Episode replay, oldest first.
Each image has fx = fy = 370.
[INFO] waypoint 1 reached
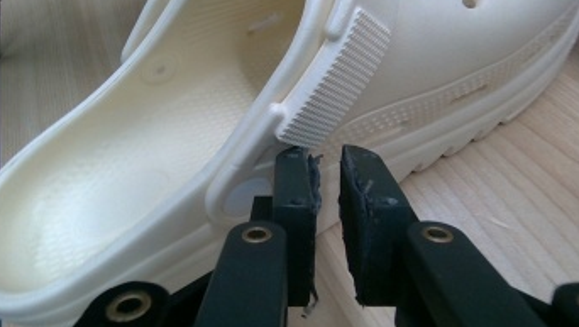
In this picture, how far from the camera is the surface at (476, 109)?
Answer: 14.2 centimeters
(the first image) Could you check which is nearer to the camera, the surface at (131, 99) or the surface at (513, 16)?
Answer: The surface at (513, 16)
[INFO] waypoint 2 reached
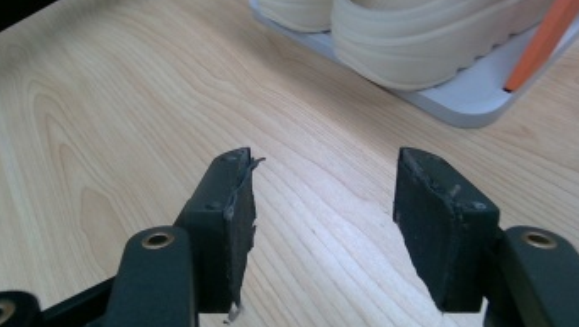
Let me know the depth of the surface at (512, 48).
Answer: 23.3 centimeters
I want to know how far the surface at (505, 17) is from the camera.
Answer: 21.6 centimeters
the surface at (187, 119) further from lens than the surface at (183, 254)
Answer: Yes
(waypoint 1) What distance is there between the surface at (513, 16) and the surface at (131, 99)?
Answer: 15.5 centimeters
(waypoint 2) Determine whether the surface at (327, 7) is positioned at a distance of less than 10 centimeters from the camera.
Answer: No
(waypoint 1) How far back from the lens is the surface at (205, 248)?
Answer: 11.4 centimeters
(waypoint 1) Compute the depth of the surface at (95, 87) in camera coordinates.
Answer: 23.5 centimeters
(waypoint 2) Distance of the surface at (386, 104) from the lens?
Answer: 24.4 centimeters
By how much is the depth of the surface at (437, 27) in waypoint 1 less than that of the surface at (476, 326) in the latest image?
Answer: 6.1 centimeters
